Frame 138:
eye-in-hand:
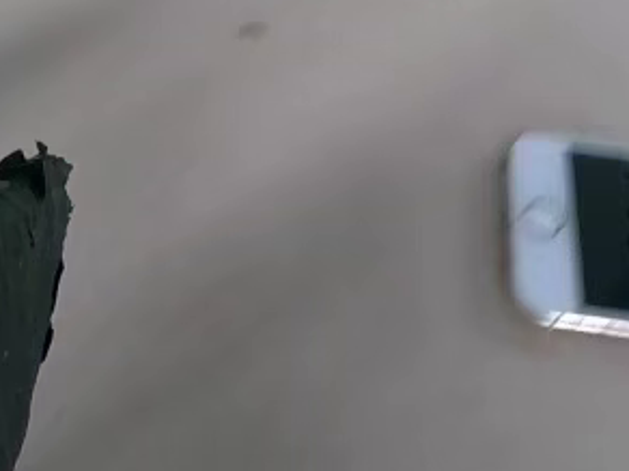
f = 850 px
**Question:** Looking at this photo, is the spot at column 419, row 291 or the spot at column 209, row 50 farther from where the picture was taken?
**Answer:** spot at column 209, row 50

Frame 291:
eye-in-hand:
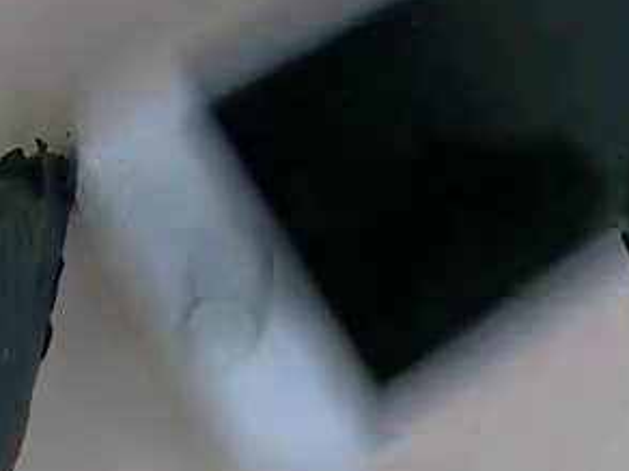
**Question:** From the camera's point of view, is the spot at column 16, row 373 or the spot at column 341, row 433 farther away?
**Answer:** spot at column 341, row 433

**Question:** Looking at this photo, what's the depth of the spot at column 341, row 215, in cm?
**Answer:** 9.8

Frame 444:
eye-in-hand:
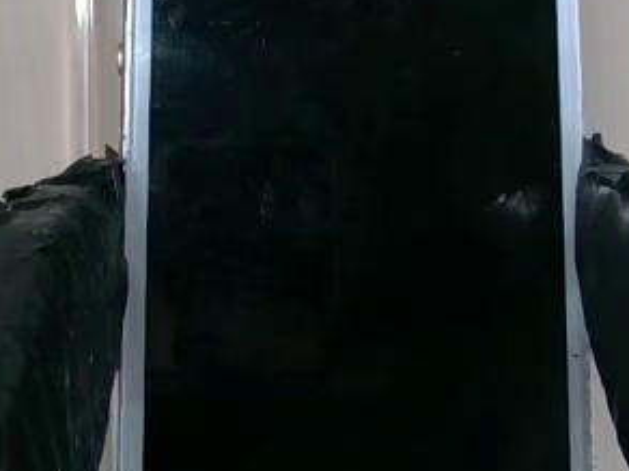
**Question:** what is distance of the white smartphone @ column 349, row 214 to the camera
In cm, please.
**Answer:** 9.9

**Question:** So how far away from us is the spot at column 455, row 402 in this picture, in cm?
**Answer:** 10.0

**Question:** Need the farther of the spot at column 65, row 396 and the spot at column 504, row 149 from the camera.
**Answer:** spot at column 504, row 149

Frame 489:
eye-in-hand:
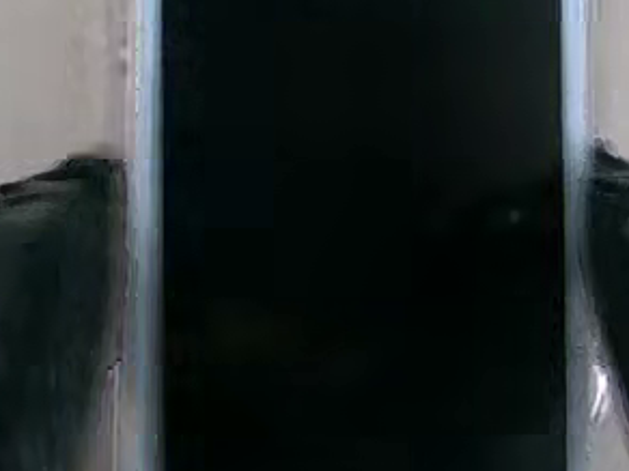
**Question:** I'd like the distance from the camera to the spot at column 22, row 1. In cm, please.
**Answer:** 9.6

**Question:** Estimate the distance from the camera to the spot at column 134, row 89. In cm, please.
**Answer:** 9.3

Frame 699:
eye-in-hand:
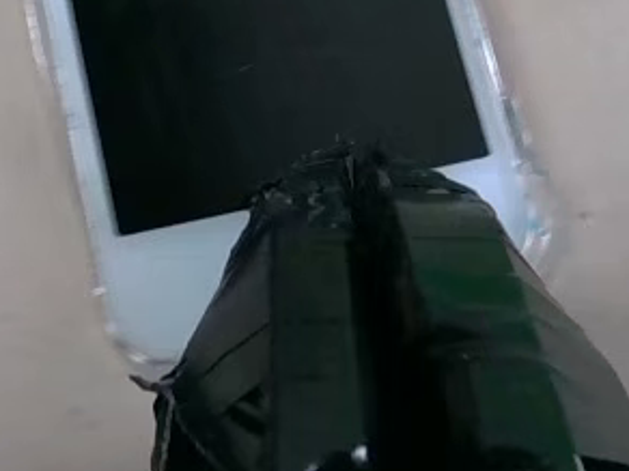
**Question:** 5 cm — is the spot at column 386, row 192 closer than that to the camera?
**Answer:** no

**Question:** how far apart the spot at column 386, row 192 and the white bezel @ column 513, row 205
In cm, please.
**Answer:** 2.8

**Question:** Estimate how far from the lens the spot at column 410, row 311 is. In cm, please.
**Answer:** 6.8

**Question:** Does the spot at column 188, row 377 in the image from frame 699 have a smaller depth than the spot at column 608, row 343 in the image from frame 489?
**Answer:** yes

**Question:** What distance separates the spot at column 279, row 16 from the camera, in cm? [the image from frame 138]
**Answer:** 23.5

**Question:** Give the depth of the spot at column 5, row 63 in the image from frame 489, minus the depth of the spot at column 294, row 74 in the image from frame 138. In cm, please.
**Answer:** -12.7

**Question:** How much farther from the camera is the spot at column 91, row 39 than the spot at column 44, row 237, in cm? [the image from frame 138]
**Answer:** 13.1

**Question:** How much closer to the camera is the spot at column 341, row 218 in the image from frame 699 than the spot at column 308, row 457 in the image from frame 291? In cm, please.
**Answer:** 2.3

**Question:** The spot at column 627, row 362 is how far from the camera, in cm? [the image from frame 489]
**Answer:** 9.1

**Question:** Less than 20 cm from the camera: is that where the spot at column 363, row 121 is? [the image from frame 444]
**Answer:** yes

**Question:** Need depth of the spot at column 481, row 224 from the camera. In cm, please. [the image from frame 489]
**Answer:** 9.9

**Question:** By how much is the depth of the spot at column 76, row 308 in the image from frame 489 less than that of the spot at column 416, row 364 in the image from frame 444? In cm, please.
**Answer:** 2.0

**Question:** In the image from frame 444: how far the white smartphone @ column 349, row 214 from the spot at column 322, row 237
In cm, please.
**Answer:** 0.4

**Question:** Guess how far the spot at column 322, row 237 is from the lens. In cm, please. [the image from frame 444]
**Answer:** 9.9

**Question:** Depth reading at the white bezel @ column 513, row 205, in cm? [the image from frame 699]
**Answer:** 10.6

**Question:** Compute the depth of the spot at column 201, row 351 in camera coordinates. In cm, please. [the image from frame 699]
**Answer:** 6.8

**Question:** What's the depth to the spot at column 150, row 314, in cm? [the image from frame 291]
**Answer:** 9.7

